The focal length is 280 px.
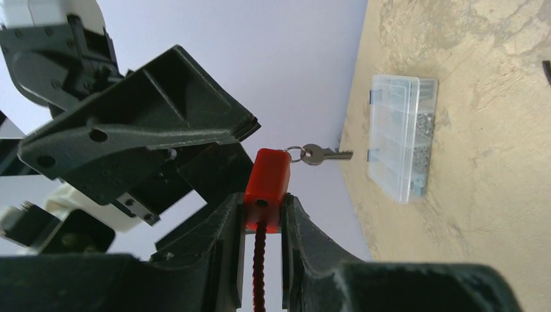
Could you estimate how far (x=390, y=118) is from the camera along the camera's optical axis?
1.507 feet

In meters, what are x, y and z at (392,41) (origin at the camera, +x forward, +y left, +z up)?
(0.517, -0.209, 0.218)

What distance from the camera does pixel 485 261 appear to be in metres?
0.342

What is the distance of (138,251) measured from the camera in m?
0.732

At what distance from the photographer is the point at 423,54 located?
42.9cm

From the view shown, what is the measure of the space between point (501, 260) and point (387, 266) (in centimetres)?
39.0

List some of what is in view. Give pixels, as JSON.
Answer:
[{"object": "silver key", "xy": [318, 155]}]

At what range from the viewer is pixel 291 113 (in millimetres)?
867

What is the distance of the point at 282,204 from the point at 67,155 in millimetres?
120

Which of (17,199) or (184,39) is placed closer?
(184,39)

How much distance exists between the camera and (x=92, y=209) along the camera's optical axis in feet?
0.664

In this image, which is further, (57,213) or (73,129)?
(57,213)

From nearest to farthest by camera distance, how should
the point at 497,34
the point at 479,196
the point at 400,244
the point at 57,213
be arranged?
the point at 57,213 < the point at 497,34 < the point at 479,196 < the point at 400,244

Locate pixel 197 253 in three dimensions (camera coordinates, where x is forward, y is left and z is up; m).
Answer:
(0.076, 0.023, -0.026)

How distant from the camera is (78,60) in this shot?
0.723 feet

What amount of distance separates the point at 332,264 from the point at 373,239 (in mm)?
687

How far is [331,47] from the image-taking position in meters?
0.723
